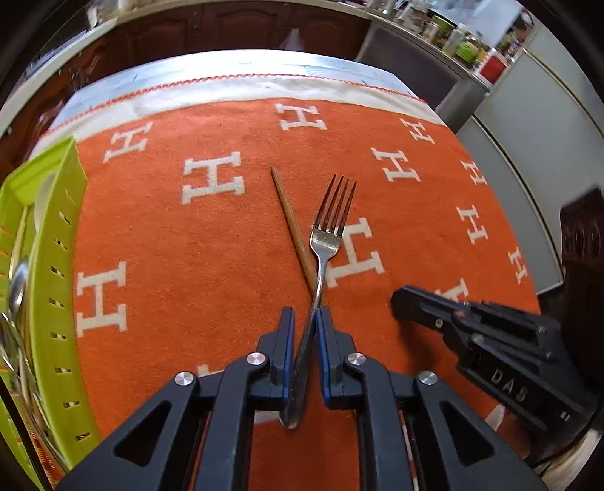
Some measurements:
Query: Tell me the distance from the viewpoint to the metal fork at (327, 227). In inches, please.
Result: The metal fork at (327, 227) appears at a camera distance of 6.3 inches.
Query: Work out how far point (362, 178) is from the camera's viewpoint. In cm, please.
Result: The distance from the camera to point (362, 178) is 18.8 centimeters.
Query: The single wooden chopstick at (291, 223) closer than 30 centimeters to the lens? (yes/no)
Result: yes
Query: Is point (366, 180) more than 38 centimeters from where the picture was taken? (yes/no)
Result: no
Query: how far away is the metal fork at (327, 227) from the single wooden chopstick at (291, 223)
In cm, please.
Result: The 3D distance between the single wooden chopstick at (291, 223) and the metal fork at (327, 227) comes to 2.6 centimeters.
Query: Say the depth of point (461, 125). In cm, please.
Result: From where the picture was taken, point (461, 125) is about 52.8 centimeters away.
